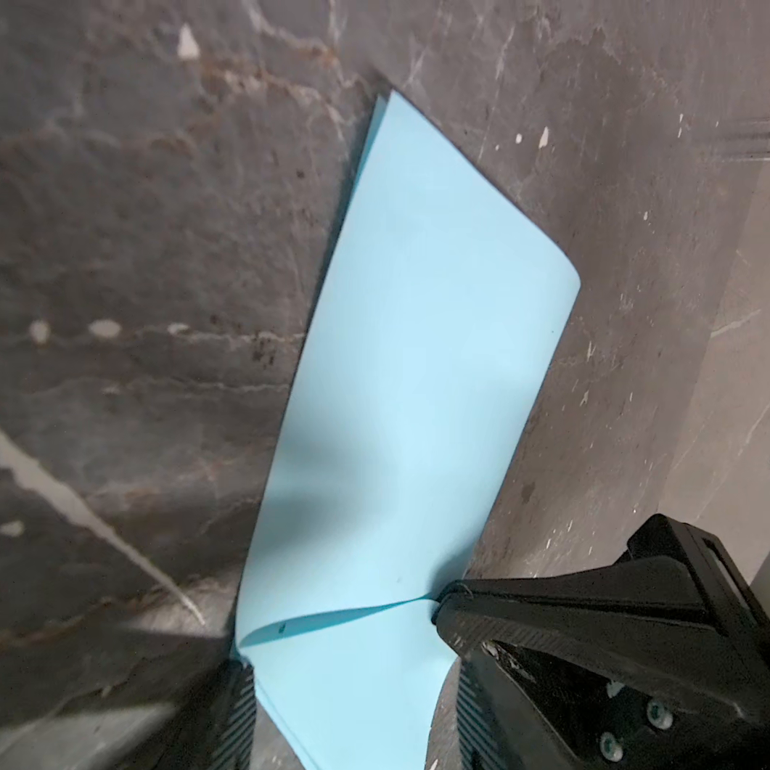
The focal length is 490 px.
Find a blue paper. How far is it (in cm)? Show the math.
Pixel: (451, 288)
Edge pixels: (304, 766), (483, 178)
Span in pixels = sqrt((483 - 304)**2 + (766 - 178)**2) = 615 px
Real span ~ 14.3 cm
Distance = focal length * real span / span in pixels = 490 * 14.3 / 615 = 11.4 cm
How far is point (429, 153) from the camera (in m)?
0.101
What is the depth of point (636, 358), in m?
0.306
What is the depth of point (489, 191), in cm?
12.2
